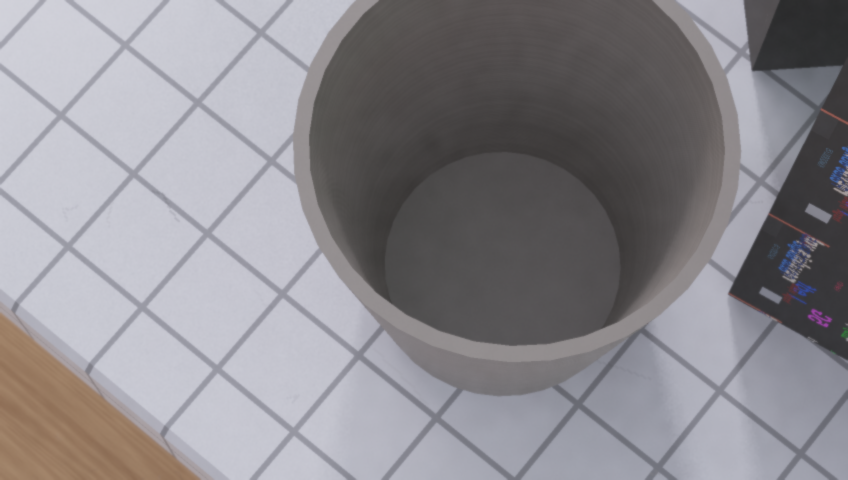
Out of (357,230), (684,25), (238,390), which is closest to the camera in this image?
(684,25)

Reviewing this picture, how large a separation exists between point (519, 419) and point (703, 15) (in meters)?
0.10

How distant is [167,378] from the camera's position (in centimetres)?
48.3

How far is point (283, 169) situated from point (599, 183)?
0.07 metres

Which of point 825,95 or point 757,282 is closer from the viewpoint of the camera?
point 757,282

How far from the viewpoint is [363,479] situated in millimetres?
477

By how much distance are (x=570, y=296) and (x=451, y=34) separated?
0.240 feet

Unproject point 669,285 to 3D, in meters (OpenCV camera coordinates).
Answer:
(0.045, 0.008, 0.399)

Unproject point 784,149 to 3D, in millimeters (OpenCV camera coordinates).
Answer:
(82, -20, 498)

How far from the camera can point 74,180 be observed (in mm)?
496

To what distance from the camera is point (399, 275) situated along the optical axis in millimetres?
486

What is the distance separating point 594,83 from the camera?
1.488 feet

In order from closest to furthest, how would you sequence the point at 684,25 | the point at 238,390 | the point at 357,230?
1. the point at 684,25
2. the point at 357,230
3. the point at 238,390

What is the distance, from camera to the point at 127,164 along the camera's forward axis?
49.7 centimetres

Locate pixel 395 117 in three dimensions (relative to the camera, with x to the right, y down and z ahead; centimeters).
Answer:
(-0.6, -2.5, 45.7)

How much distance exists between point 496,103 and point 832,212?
0.297 ft

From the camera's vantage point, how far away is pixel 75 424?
4.414 ft

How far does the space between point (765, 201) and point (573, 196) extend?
0.04m

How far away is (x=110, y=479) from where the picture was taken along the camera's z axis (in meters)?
1.34

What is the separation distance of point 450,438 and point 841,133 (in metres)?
0.14

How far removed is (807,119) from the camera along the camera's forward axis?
0.50m

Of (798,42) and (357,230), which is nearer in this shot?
(357,230)
